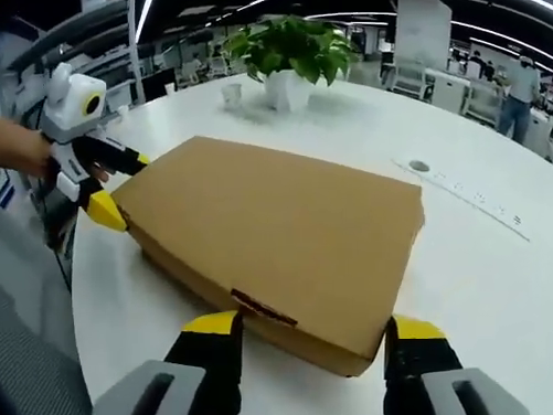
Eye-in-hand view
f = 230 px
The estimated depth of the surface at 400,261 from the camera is 113 mm.
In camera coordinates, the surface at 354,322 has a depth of 91 mm.
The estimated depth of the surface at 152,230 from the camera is 157 mm.
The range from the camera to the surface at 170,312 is 205 mm.
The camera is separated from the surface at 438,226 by 251 mm.
